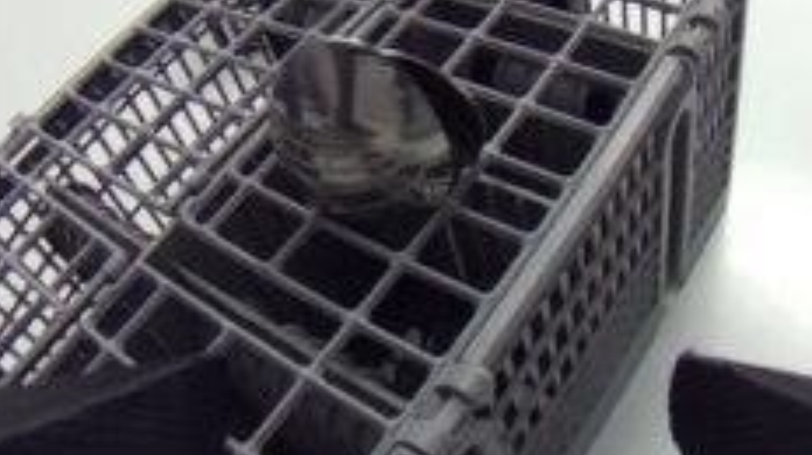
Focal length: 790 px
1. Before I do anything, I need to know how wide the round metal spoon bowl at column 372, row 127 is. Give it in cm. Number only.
3.7
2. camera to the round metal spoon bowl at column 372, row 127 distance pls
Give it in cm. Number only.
14.3
